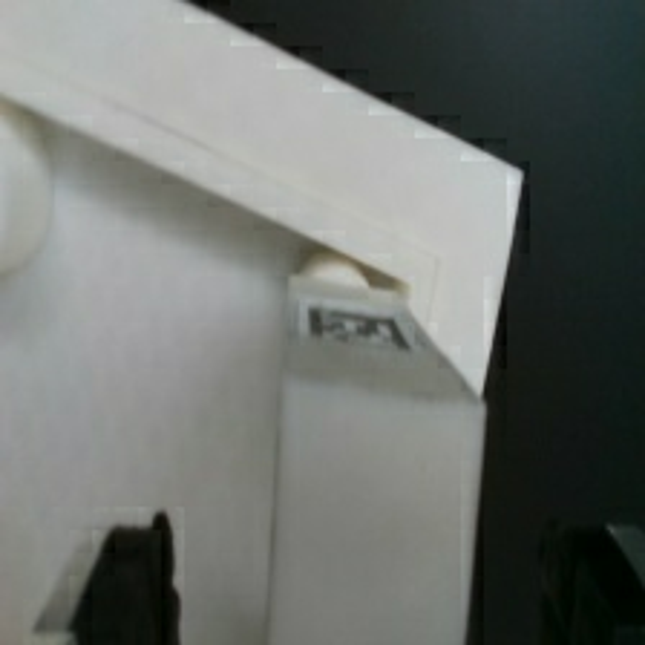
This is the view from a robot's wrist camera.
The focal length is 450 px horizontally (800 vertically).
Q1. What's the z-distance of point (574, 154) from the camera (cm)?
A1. Close to 16.3 centimeters.

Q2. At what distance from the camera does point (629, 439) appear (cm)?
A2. Roughly 17.6 centimeters from the viewpoint.

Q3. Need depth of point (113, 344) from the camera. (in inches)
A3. Its depth is about 6.3 inches.

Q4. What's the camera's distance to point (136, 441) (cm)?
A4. The camera is 16.5 centimeters from point (136, 441).

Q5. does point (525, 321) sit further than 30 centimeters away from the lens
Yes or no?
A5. no

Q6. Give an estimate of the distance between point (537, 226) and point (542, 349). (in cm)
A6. My estimate is 2.6 centimeters.

